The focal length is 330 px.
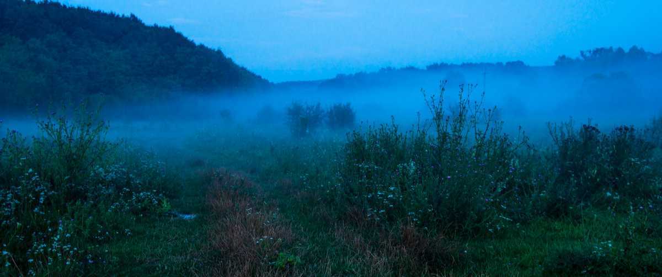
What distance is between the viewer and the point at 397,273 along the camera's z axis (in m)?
3.22

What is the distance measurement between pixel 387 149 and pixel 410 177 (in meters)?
1.53

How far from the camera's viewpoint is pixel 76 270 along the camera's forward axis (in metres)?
3.07

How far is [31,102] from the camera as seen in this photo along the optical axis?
2423cm

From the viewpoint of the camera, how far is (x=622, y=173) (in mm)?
5969

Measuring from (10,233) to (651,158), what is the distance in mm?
10680

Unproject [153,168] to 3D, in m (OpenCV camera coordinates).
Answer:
(-4.05, 0.67, 7.43)

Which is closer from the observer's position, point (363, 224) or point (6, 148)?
point (363, 224)

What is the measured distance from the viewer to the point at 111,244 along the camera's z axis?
392 centimetres

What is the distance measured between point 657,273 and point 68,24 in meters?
49.3

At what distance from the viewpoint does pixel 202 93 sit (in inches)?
1673

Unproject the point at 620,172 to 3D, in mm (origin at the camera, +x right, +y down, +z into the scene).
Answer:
(5360, 637, 6016)

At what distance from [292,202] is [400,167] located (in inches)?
91.5

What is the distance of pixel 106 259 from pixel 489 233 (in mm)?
4470

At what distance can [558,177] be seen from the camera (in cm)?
634

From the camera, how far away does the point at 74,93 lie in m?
28.3

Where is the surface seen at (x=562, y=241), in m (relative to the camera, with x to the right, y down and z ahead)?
(2.79, 1.24, 3.92)

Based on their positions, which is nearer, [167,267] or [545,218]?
[167,267]

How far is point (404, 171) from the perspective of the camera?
5301mm

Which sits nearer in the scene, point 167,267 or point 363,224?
point 167,267

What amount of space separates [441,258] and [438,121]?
2.55 metres

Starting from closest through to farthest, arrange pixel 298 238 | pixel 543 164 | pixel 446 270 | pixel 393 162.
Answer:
pixel 446 270
pixel 298 238
pixel 393 162
pixel 543 164

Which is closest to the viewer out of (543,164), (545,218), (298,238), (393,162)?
(298,238)
